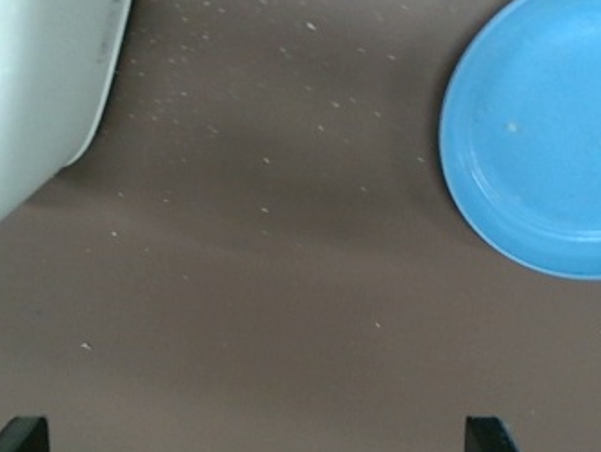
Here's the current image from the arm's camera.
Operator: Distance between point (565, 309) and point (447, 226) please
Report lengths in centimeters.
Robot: ~10.6 cm
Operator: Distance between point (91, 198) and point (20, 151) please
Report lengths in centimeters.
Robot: ~15.6 cm
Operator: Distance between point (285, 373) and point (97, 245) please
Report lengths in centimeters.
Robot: ~16.7 cm
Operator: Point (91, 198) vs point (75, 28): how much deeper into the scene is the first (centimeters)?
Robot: ~14.7 cm
